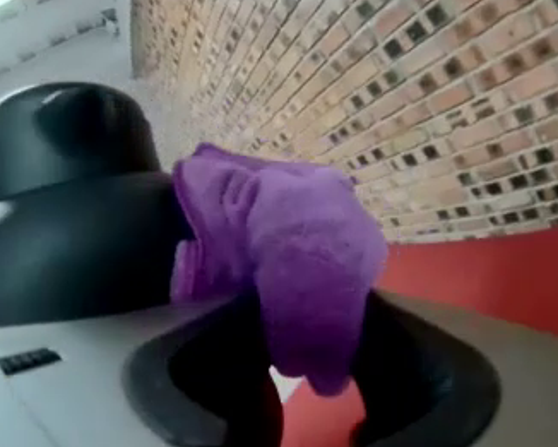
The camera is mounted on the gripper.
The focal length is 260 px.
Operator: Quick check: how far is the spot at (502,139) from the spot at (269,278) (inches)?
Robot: Roughly 27.5 in in a straight line.
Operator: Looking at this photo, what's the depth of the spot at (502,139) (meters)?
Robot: That's 0.471 m.
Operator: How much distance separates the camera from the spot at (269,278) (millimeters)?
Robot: Roughly 92 mm from the viewpoint.
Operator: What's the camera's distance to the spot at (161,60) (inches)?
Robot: The camera is 54.7 in from the spot at (161,60).
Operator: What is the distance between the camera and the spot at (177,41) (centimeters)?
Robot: About 112.3 cm.
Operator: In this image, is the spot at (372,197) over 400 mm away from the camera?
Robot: Yes
